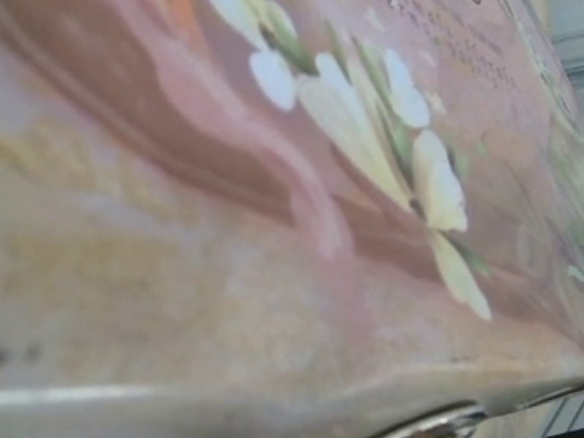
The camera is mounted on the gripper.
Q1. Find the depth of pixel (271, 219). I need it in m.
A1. 0.051 m

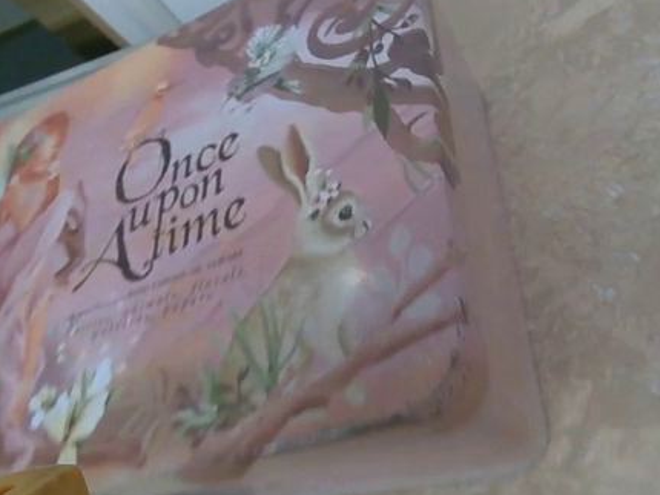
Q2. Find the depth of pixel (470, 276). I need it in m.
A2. 0.139 m

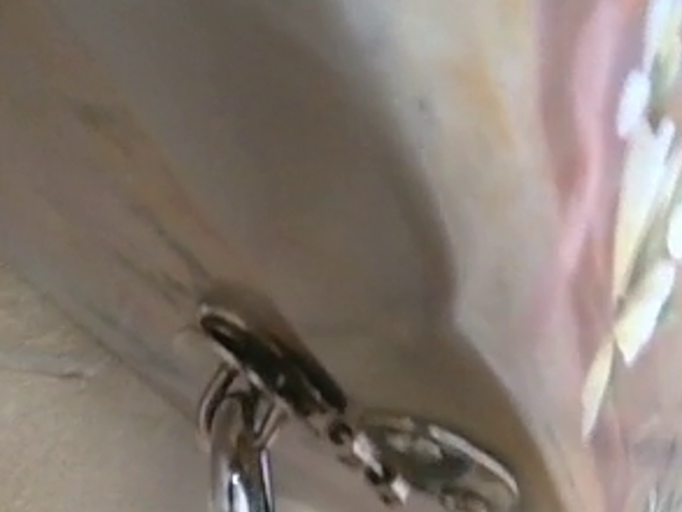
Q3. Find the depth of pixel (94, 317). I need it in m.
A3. 0.123 m

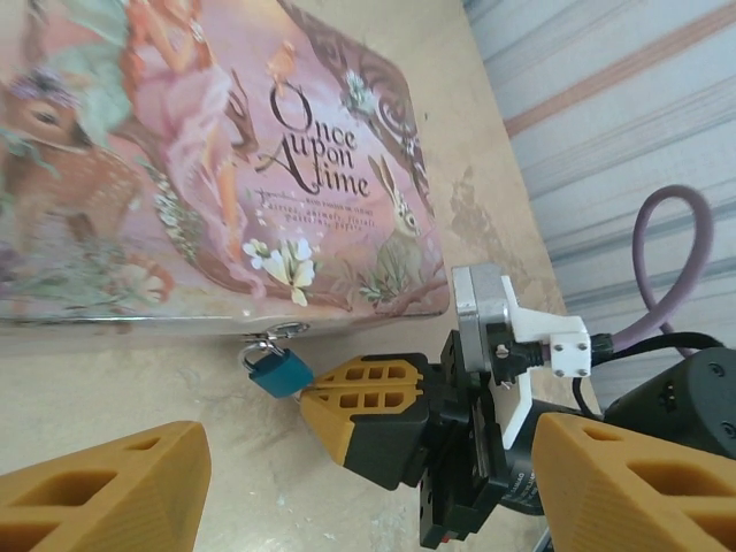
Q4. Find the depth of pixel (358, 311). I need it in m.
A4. 0.222 m

